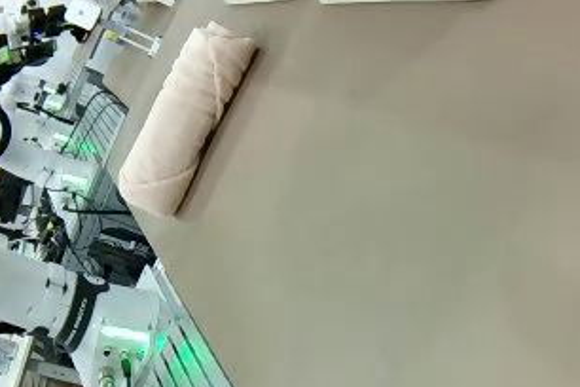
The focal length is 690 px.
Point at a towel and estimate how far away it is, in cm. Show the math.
Location: (158, 171)
Opposite edges: (140, 208), (227, 30)
Apparent size = √((227 - 140)² + (208 - 30)²) = 198 px
Actual size ≈ 21.3 cm
Distance from the camera = focal length · actual size / apparent size = 690 · 21.3 / 198 = 74.2 cm
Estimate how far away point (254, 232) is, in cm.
56.5
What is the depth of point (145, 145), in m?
0.710
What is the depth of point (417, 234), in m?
0.391
